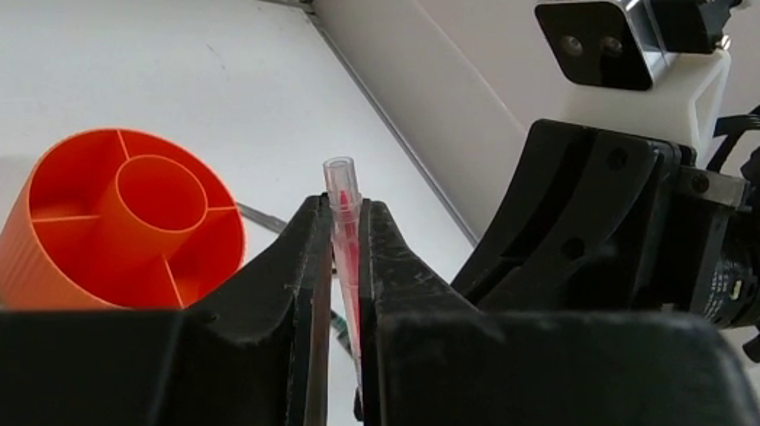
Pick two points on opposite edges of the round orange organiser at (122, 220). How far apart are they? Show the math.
Real size ≈ 14.8 cm
Edges: (7, 218), (240, 218)
Size in the image = 240 − 7 = 233 px
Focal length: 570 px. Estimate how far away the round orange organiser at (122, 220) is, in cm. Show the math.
Distance = focal length × real size / size in the image = 570 × 14.8 / 233 = 36.2 cm
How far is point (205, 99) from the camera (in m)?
0.647
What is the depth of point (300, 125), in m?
0.737
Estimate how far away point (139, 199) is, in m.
0.382
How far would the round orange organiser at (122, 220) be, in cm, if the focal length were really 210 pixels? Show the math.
Distance = focal length × real size / size in the image = 210 × 14.8 / 233 = 13.3 cm
